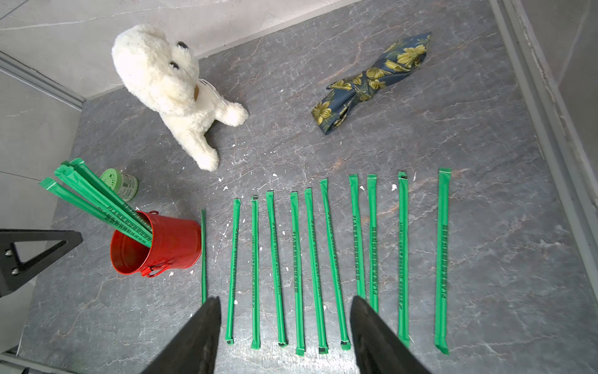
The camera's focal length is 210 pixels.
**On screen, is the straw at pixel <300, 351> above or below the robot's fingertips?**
Below.

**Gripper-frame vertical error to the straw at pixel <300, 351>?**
Down: 26.2 centimeters.

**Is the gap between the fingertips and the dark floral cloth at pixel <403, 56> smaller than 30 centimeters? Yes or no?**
No.

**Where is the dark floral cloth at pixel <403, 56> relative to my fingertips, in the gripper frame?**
Right: 18.1 centimeters; up: 11.3 centimeters; forward: 32.3 centimeters.

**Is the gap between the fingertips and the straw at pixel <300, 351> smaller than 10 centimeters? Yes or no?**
No.

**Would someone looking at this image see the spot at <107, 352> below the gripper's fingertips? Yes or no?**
Yes.

